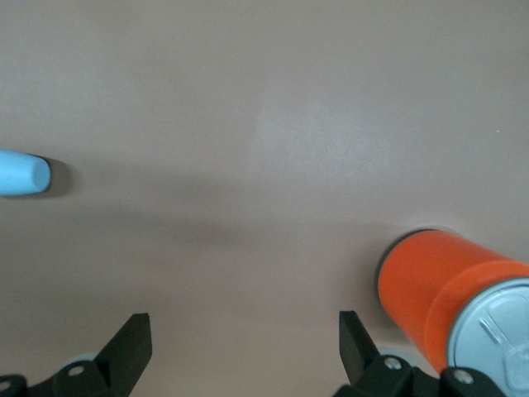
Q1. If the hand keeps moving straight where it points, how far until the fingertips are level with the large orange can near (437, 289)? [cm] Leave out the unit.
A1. 22

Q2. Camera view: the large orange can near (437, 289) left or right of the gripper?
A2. right

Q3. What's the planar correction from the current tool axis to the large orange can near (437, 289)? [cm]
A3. right 22 and down 8

